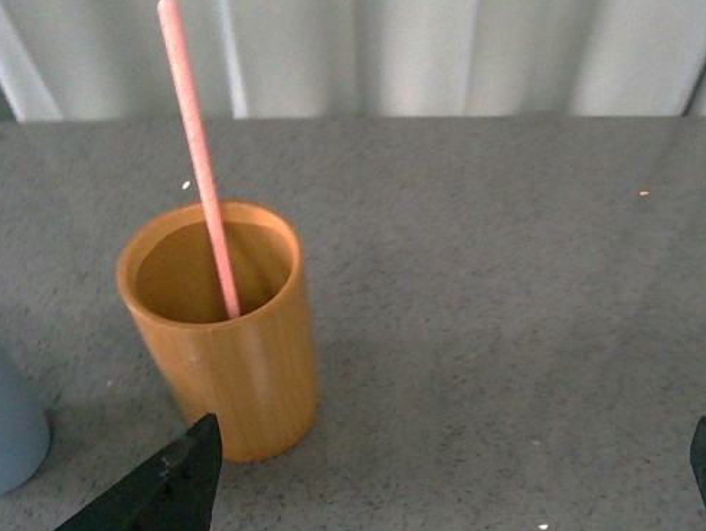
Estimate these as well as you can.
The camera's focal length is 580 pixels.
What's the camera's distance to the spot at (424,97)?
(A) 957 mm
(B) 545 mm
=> B
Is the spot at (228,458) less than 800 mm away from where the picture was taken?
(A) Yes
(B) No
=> A
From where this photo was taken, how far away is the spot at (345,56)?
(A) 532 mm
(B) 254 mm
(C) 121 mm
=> A
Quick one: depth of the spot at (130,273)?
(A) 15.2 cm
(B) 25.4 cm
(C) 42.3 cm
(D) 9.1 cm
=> B
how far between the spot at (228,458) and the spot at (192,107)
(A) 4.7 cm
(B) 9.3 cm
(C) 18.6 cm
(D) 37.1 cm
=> C
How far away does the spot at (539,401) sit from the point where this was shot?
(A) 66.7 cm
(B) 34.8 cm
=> B
